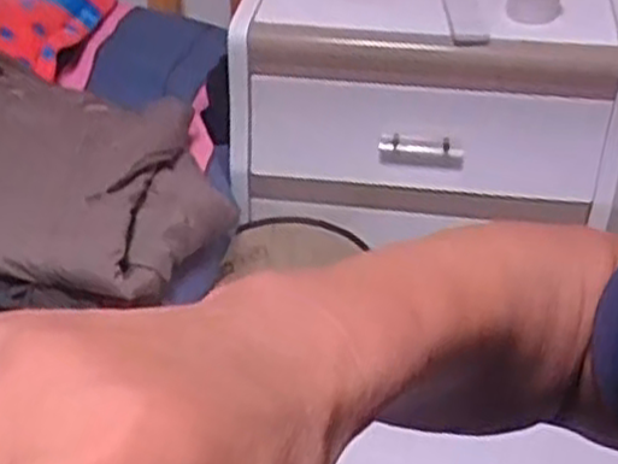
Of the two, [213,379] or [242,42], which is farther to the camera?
[242,42]

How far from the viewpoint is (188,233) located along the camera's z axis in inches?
39.44

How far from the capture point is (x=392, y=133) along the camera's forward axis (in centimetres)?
113.3

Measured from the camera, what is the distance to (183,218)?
1.008 meters

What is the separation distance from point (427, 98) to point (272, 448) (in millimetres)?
942

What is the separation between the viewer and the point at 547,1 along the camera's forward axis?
111.0 centimetres

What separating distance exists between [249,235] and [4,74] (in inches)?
15.22

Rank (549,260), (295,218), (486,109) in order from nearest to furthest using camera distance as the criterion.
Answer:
(549,260) < (486,109) < (295,218)

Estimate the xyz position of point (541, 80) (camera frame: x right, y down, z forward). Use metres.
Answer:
(0.275, -0.180, 1.074)

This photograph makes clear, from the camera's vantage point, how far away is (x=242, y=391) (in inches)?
7.70

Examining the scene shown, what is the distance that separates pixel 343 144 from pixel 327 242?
0.489ft

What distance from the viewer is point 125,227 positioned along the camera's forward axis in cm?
96.4

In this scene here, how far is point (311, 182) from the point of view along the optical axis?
3.925 feet

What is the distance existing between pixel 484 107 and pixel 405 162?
0.396ft

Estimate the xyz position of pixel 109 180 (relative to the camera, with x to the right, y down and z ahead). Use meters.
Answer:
(-0.224, -0.058, 0.990)

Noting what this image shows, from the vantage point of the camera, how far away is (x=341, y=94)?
3.658 ft

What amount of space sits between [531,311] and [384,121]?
2.611 ft

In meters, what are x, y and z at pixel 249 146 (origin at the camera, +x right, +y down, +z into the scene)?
(-0.079, -0.113, 1.186)

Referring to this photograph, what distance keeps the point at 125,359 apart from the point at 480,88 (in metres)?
0.965

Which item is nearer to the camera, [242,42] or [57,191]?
[57,191]

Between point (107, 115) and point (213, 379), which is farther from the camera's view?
point (107, 115)

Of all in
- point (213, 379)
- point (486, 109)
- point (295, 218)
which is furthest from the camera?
point (295, 218)

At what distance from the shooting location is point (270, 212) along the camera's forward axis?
1.221m
